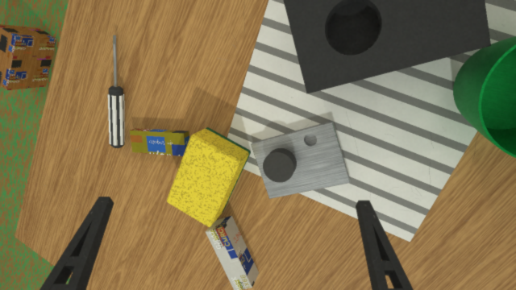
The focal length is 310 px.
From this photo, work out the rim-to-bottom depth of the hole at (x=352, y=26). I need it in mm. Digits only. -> 26
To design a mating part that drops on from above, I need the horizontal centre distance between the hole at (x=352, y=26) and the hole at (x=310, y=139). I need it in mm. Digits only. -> 113
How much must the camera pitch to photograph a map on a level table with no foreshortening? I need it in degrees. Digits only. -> 23
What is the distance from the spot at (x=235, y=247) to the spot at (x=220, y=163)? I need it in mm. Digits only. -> 115
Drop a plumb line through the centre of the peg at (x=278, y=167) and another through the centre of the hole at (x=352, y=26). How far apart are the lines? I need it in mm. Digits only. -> 151
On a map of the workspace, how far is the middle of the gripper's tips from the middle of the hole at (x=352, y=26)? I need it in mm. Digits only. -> 92
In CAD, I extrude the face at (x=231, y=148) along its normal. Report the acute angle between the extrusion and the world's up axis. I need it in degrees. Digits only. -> 90
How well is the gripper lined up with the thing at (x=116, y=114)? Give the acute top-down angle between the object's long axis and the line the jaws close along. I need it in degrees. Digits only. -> 84
